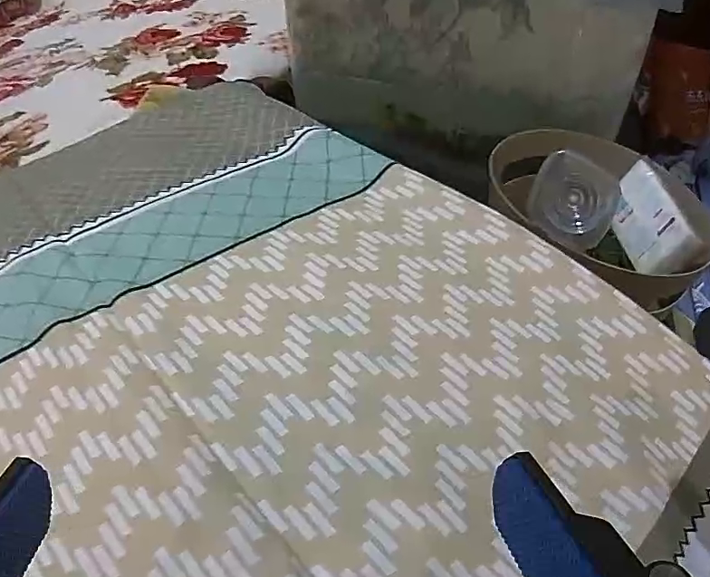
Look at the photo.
Need depth of pixel column 331, row 514 from the camera. In meters, please. -> 0.210
How far does the camera sit from pixel column 561, row 325 in meters? -> 0.304
Estimate how far from the lens pixel column 38, row 402 is. In meters, please. -> 0.234
What's the straight distance from pixel column 261, row 495 over to pixel column 561, row 325 in meters? -> 0.191
Going by depth from the camera, is pixel column 522, row 166 the nearer one relative to pixel column 157, row 536? -> No.
What's the range from the camera to pixel column 261, row 495 in meters? -> 0.213
dist pixel column 38, row 402 to pixel column 4, row 409 in meters? -> 0.019
Estimate depth: pixel column 4, row 409. In meters, please. -> 0.228
